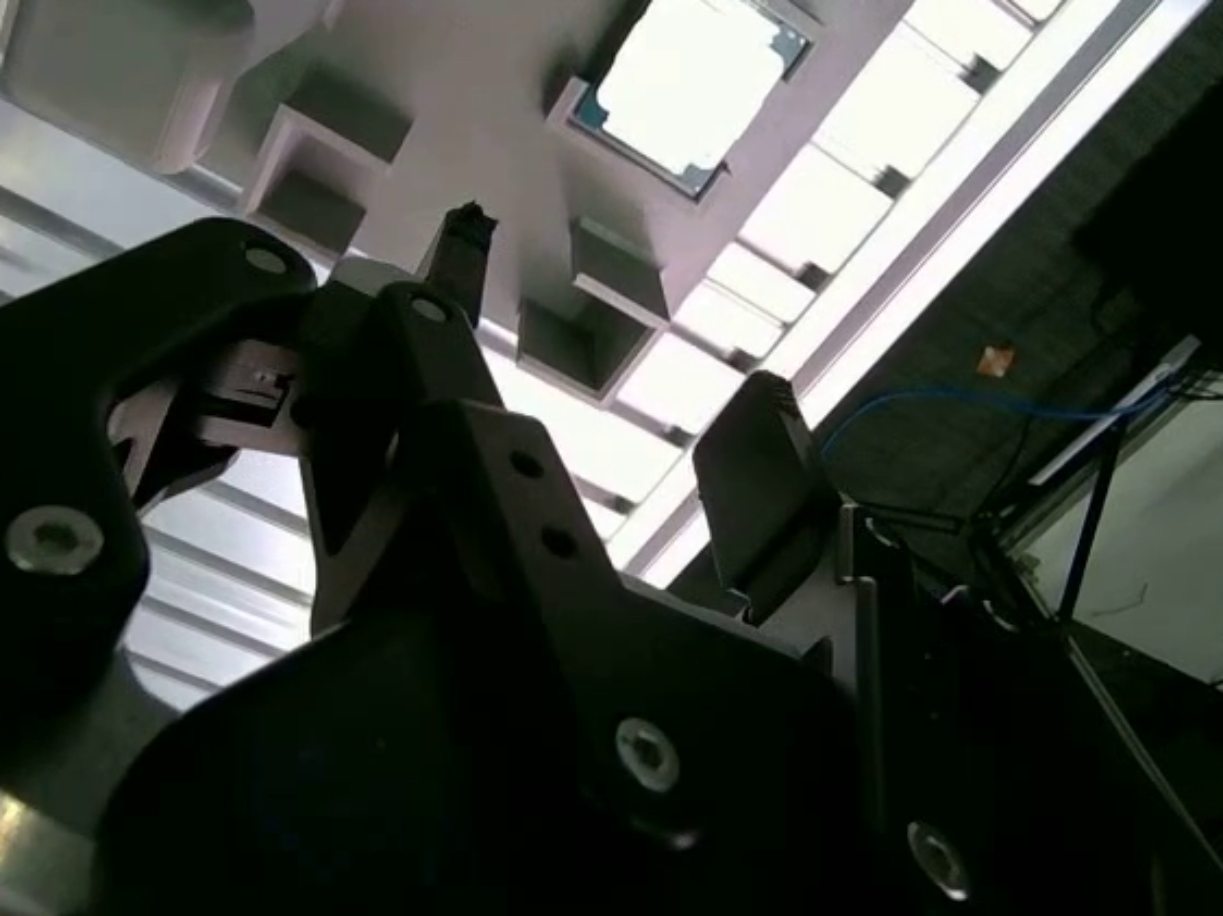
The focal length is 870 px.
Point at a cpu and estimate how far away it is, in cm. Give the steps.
Location: (688, 75)
Edge pixels: (627, 37), (754, 116)
Apparent size = √((754 - 627)² + (116 - 37)²) = 150 px
Physical size ≈ 4.3 cm
Depth = focal length × physical size / apparent size = 870 × 4.3 / 150 = 24.9 cm
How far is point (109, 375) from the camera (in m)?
0.082
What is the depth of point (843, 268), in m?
0.296
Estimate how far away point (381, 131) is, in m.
0.252
